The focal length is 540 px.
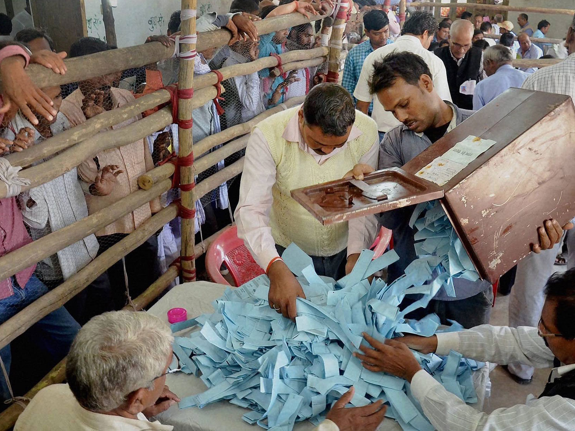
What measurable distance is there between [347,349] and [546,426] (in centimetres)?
67

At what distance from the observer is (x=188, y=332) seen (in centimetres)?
224

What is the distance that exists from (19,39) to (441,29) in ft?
22.2

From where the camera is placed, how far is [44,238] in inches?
93.5

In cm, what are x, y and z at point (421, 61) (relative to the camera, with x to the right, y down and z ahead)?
(54, -62, 212)

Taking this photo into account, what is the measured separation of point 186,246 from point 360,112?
57.7 inches

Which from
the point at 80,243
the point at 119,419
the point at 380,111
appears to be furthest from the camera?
the point at 380,111

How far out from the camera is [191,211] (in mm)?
3377

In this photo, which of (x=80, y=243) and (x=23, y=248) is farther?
(x=80, y=243)

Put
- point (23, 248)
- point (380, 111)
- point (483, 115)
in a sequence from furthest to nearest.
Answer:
point (380, 111) > point (23, 248) > point (483, 115)

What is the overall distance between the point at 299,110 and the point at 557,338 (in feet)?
4.42

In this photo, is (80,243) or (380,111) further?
(380,111)

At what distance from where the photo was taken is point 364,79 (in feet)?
14.8

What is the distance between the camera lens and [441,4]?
34.8 ft

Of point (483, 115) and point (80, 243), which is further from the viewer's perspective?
point (80, 243)

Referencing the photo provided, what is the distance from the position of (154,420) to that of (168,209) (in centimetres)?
169

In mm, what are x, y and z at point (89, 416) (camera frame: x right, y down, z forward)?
(-543, 552, 1520)

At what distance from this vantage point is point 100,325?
150 centimetres

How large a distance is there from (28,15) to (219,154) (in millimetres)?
3218

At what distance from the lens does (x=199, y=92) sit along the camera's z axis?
10.8ft

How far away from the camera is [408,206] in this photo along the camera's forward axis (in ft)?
7.04

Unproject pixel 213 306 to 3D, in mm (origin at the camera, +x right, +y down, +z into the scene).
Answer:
(-322, 398, 2384)

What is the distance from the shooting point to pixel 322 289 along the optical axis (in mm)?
2113
